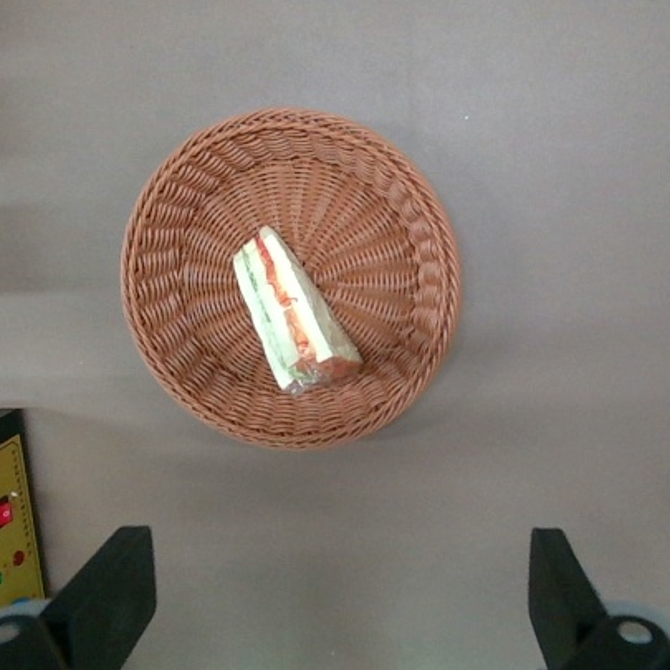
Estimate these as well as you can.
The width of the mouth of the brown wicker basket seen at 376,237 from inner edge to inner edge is 27 centimeters.
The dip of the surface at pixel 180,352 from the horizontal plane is 60 degrees.
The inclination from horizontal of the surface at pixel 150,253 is 59 degrees.
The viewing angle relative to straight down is 14 degrees.
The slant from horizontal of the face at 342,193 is 5 degrees.
